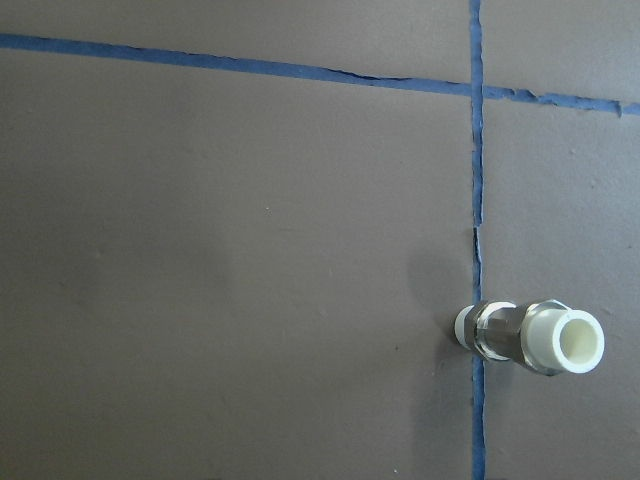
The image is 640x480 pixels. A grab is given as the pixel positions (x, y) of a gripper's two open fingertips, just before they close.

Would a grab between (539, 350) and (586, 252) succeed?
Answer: No

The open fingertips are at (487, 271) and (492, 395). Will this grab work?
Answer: No

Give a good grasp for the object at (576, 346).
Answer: [[531, 391], [541, 281]]

